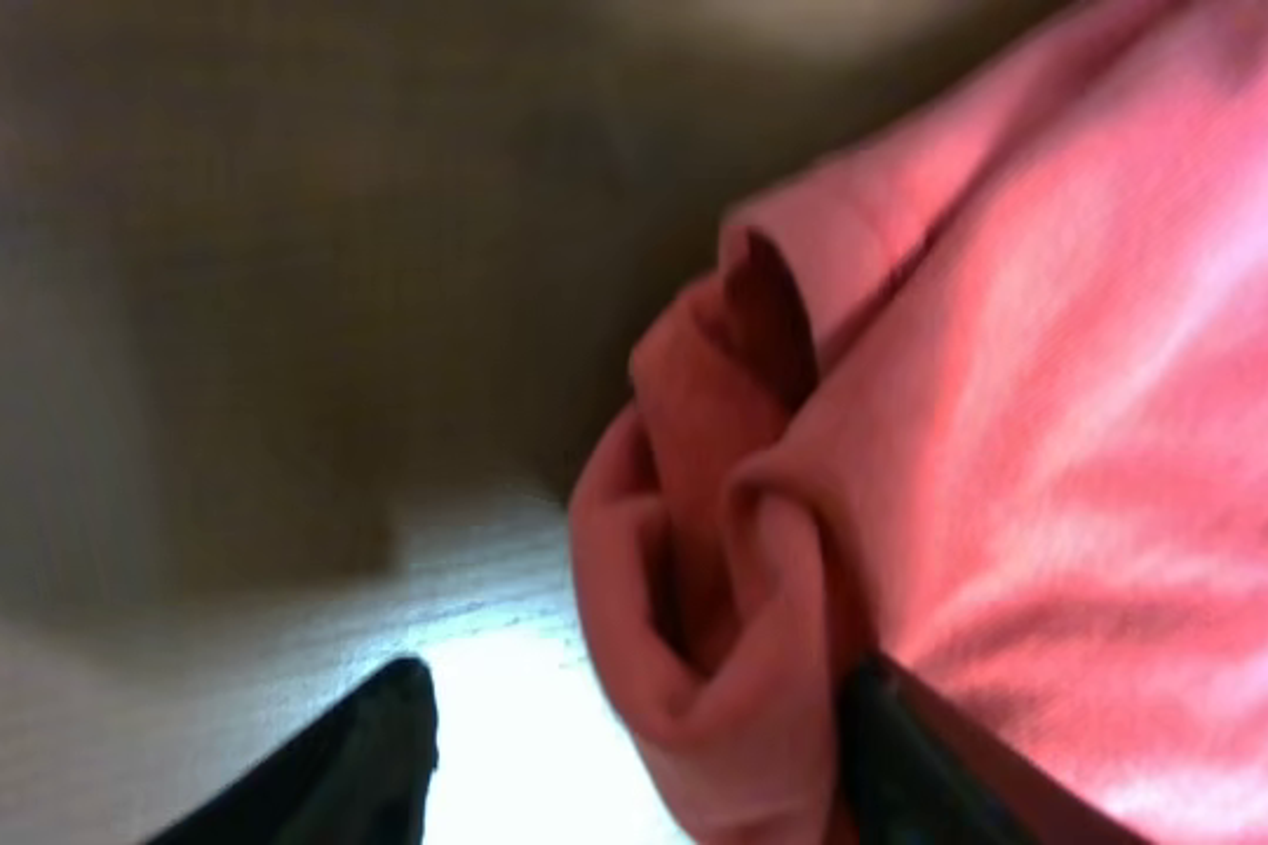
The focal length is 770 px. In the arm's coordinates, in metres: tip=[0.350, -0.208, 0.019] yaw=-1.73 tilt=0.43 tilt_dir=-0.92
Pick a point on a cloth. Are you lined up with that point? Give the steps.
Cloth: at (992, 454)
Going straight down, the gripper lands at: (632, 693)
Error right in the image ≈ 0.064 m
Error up in the image ≈ 0.025 m
Image right, in the arm's axes = (cos(yaw), sin(yaw)) = (cos(-1.73), sin(-1.73)) = (-0.159, -0.987)
Image up, in the arm's axes = (-sin(yaw), cos(yaw)) = (0.987, -0.159)
Move = error right * image right + error up * image up = 0.064 * (-0.159, -0.987) + 0.025 * (0.987, -0.159) = (0.014, -0.067) m
New position = tip + move = (0.350, -0.208) + (0.014, -0.067) = (0.364, -0.275) m
Distance to move = sqrt(0.014^2 + (-0.067)^2) = 0.068 m
Lined up (within 0.02 m)? 0.068 >= 0.02, so no
